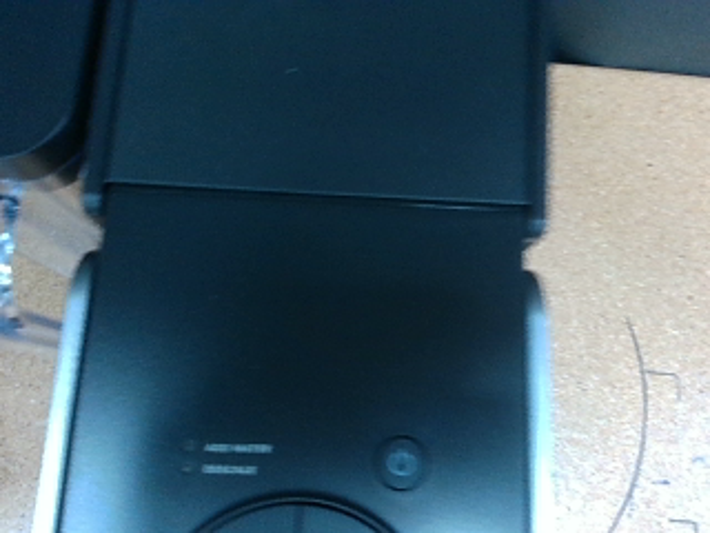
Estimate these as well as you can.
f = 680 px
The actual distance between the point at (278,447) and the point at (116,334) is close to 4.8 centimetres.
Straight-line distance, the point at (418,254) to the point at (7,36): 12.1 centimetres.
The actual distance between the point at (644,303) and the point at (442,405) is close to 37.3 centimetres.
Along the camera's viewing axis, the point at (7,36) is 17.9 centimetres out.
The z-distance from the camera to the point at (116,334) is 16.4 centimetres.
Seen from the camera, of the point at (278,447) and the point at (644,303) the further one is the point at (644,303).
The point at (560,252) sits 49.5 centimetres from the camera.
